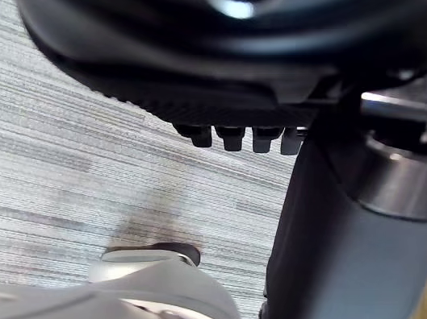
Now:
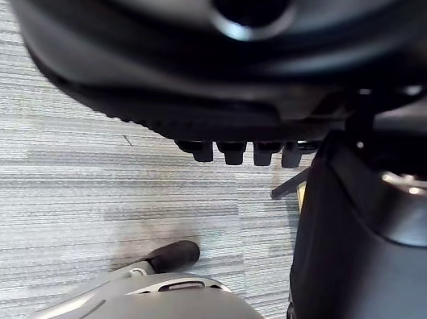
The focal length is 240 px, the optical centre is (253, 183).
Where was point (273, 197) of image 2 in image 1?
hidden
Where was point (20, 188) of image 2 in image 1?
[184, 162]
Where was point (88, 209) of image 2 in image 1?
[229, 195]
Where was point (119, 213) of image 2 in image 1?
[249, 205]
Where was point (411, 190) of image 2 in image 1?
moved
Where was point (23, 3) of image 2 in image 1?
moved
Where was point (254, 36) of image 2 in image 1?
moved
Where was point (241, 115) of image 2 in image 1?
on the gripper
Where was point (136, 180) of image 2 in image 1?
[268, 181]
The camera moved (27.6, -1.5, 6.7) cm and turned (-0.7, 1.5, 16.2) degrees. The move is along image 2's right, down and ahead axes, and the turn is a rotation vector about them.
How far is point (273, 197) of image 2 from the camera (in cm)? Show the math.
Match in image 1: hidden, so can't triangulate
Estimated depth ≈ 63.8 cm
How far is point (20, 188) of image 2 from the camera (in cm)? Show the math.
Match in image 1: (184, 162)
Lens distortion: small
Without the rotation = (184, 162) rotated by (0.7, -1.5, -16.2) degrees = (174, 180)
Parallax in x = 174 - 20 = 154 px
Pixels from centre = 174 - 253 = -79 px
Depth = (focal length · move right - pixels from centre · move ahead) / parallax = (240 · 27.6 - (-79) · 6.7) / 154 = (6624 - (-529.3)) / 154 = 7153.3 / 154 = 46.5 cm
